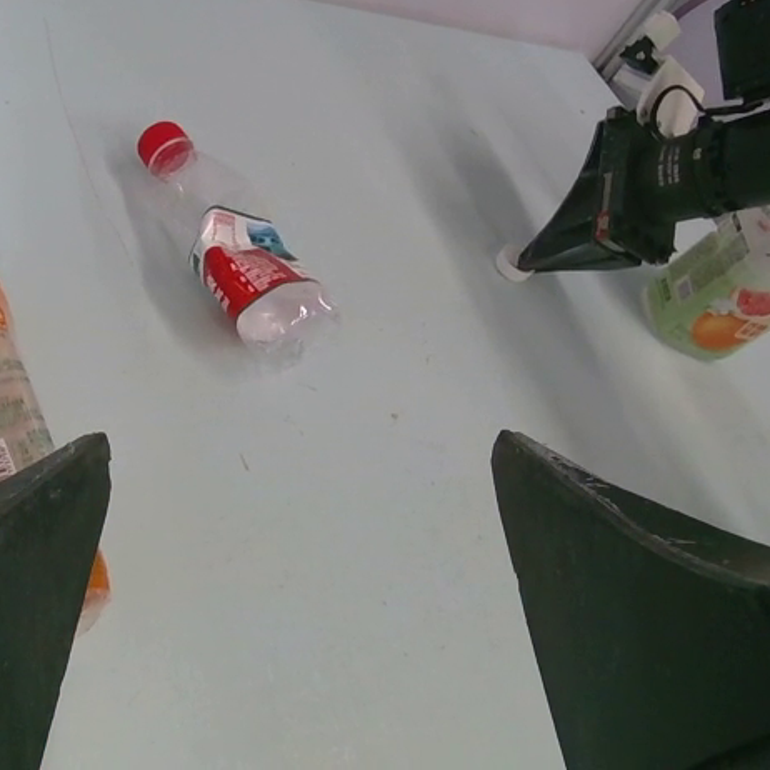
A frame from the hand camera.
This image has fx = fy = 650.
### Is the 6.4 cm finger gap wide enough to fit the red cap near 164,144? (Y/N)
Y

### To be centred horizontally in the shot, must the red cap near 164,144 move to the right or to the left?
Right

